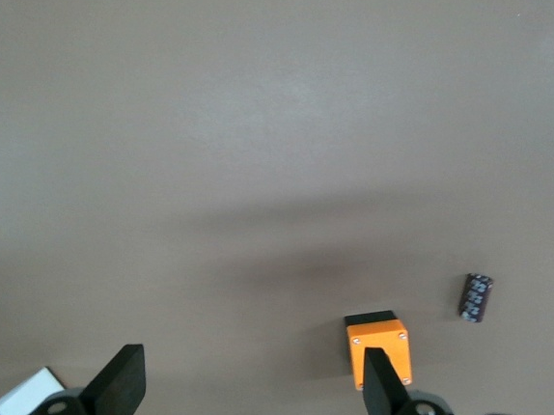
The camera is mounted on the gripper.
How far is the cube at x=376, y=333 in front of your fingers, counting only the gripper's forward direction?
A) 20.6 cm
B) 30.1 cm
B
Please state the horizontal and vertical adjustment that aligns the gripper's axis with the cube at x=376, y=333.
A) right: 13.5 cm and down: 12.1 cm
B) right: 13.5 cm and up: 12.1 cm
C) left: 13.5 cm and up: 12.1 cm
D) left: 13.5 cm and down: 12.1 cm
A
